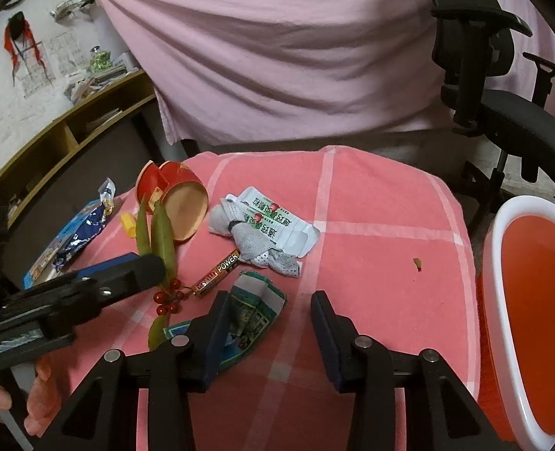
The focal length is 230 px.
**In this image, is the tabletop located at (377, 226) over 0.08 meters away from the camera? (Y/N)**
Y

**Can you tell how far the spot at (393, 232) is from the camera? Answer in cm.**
14.6 centimeters

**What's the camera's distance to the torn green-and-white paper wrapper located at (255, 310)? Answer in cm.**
10.8 centimeters

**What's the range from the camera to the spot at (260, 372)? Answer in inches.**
3.8 inches

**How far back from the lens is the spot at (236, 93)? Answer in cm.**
79.8 centimeters

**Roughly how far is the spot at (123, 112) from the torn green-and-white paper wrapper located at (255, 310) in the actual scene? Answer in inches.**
38.0 inches

